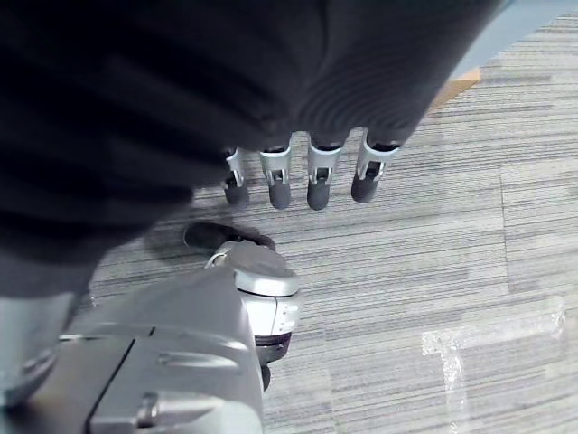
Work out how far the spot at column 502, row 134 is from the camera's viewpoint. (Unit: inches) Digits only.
25.2

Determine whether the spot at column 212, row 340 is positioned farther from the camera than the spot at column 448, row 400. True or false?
False

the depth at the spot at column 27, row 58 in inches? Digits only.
1.7

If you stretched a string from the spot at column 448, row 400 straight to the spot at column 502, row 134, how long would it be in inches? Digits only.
24.1

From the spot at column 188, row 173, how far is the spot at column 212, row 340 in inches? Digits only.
4.5

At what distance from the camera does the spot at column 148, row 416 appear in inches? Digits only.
4.3

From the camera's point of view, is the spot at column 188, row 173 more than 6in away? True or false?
False

